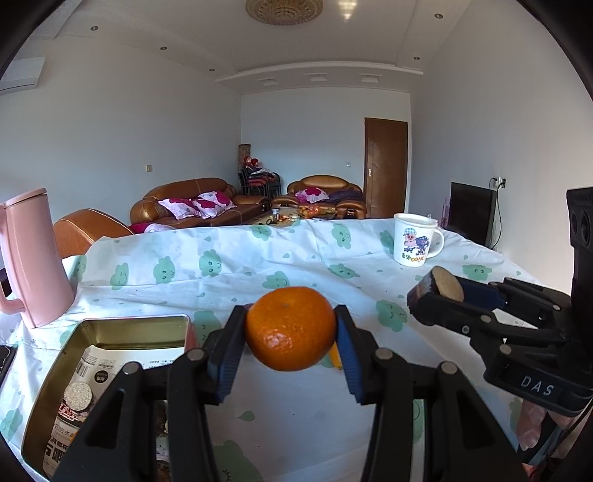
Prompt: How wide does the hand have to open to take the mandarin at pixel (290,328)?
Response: Maybe 4.4 cm.

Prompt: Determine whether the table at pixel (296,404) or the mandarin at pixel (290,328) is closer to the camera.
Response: The nearer one is the mandarin.

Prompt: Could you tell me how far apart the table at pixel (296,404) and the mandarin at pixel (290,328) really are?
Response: Straight line: 11.6 cm.

